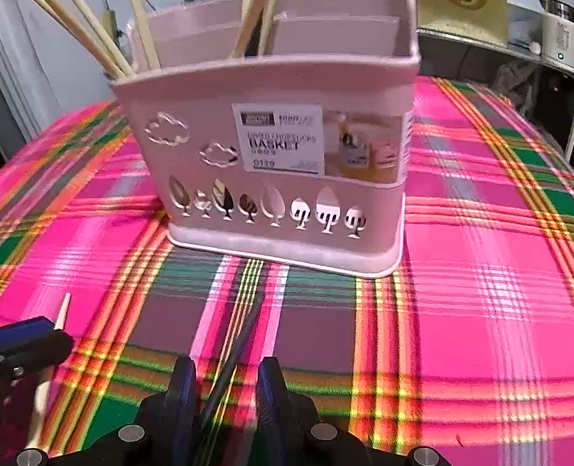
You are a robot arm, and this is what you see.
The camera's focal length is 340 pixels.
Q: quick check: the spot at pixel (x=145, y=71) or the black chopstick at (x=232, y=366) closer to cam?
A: The black chopstick at (x=232, y=366) is closer.
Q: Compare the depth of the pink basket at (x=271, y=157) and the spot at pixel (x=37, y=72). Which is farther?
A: The spot at pixel (x=37, y=72) lies farther out.
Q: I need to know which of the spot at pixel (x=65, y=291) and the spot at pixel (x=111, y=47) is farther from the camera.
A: The spot at pixel (x=65, y=291).
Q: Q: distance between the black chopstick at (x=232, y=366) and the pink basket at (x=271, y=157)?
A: 9.4cm
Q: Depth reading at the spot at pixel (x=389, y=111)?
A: Estimated at 11.8cm.
